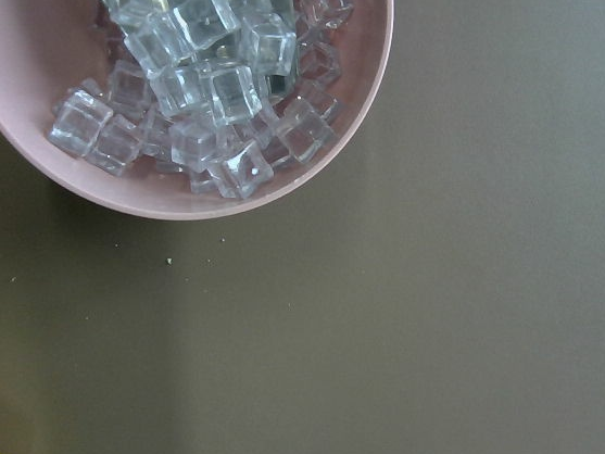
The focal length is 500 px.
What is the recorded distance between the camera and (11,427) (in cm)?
33.6

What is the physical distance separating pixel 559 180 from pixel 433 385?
0.556 ft

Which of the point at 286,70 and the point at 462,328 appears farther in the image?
the point at 462,328

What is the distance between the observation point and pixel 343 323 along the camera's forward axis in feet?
1.138

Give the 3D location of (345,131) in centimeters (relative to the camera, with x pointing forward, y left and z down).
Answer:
(24.2, -2.1, -4.6)

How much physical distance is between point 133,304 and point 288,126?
0.540ft

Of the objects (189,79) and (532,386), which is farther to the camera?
(532,386)

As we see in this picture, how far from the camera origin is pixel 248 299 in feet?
1.121

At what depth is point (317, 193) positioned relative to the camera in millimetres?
340

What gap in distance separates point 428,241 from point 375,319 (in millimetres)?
66

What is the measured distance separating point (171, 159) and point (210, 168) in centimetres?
3.2

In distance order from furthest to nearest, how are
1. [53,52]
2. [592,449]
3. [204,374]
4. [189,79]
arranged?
[592,449]
[204,374]
[53,52]
[189,79]

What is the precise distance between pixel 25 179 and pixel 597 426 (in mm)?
433

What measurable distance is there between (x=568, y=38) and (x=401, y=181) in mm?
156

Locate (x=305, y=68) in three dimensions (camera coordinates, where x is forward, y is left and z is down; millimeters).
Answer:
(287, -2, -91)

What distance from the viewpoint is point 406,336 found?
1.150ft

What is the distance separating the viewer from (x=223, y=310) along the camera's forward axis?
0.341 meters

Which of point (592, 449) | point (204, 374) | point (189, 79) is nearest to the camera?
point (189, 79)

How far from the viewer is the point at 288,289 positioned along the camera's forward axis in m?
0.343

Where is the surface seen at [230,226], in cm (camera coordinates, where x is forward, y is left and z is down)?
(33.8, 4.8, 0.0)

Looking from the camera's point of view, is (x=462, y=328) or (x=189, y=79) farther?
(x=462, y=328)

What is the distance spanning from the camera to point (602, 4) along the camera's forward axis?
344 millimetres

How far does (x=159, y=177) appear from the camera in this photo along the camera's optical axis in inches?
11.54
